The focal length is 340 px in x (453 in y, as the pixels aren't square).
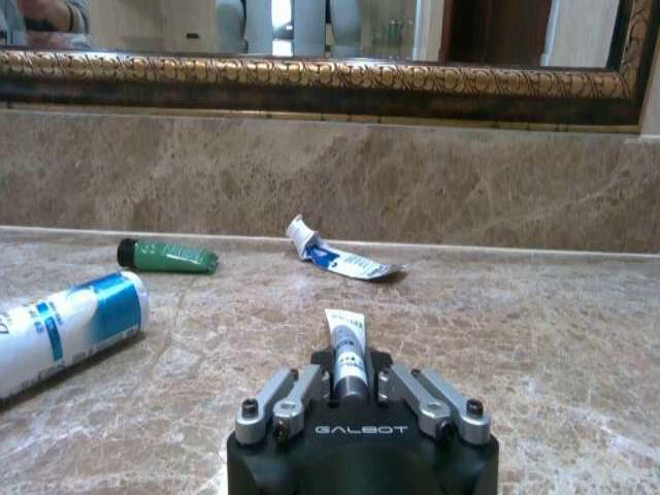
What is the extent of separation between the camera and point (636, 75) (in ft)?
1.348

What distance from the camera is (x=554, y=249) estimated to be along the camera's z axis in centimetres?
46.5

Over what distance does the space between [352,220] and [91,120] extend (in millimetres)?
362

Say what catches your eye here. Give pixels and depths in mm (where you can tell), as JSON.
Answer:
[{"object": "green packet", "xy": [165, 255], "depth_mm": 353}, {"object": "small white tube", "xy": [347, 334]}, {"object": "white sachet", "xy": [342, 259], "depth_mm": 394}]

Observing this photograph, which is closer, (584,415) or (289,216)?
(584,415)

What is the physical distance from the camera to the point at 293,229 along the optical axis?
1.330 ft

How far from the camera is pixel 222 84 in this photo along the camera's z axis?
42.3 cm

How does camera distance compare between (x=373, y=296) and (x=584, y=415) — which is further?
(x=373, y=296)

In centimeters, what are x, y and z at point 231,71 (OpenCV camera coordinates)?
(-12.6, -17.0, 41.6)

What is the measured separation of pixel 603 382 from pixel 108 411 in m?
0.325

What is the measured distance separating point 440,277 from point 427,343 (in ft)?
0.411

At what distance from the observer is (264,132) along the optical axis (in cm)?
44.1

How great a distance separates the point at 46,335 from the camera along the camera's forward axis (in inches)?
8.01

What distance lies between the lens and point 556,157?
17.30 inches

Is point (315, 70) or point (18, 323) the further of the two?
point (315, 70)

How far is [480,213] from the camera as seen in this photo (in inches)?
17.97

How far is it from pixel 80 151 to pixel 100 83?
3.07 inches

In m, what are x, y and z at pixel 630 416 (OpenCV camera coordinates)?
(0.185, 0.076, 0.207)
